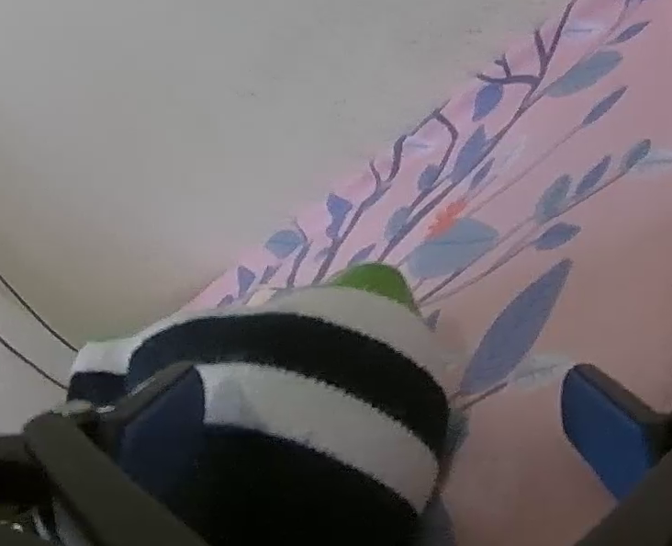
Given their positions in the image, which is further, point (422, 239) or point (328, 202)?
point (328, 202)

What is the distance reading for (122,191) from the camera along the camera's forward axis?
60.3 cm

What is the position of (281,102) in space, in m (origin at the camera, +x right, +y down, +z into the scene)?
(-0.040, -0.121, 0.477)

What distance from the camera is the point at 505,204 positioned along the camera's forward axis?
0.30m

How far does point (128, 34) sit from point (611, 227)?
1.286ft

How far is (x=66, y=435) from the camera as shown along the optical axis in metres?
0.09

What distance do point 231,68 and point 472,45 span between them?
172mm

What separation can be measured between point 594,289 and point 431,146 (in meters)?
0.24

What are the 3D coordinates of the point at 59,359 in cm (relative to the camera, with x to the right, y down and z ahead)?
(-35.3, 11.5, 82.2)

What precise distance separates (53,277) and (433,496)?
0.66m

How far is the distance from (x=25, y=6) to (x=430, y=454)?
481 millimetres

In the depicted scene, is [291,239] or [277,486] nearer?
[277,486]

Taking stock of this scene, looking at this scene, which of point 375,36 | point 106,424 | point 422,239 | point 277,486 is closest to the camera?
point 106,424

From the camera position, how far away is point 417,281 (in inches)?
12.66

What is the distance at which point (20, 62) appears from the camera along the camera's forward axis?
1.734 feet

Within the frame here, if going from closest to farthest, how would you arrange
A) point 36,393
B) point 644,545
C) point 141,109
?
point 644,545
point 141,109
point 36,393

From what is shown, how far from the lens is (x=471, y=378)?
9.02 inches

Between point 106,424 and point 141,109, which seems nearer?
point 106,424

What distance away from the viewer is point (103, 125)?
54.9 cm

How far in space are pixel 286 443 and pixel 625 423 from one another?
91 millimetres

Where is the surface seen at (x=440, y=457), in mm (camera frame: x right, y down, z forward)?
(33, 59, 213)

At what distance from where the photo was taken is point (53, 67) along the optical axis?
0.52 meters

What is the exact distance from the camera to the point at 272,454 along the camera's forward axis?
6.67 inches
